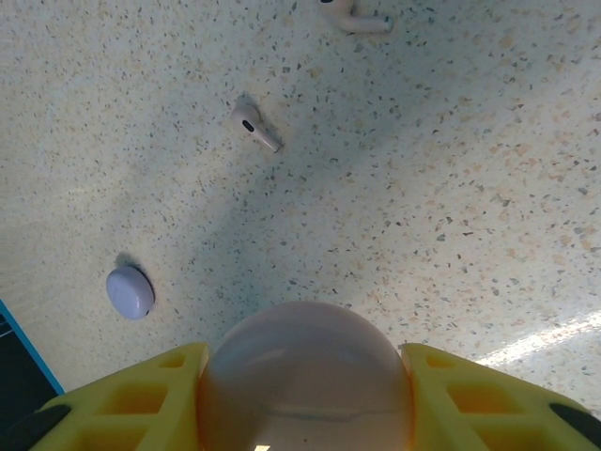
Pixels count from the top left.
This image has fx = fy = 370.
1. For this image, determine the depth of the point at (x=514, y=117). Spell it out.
Six inches
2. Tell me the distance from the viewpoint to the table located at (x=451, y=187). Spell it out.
Six inches
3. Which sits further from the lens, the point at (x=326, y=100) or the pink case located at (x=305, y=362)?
The point at (x=326, y=100)
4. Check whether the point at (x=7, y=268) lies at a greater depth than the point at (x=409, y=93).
Yes
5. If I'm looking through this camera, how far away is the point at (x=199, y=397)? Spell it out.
Three inches
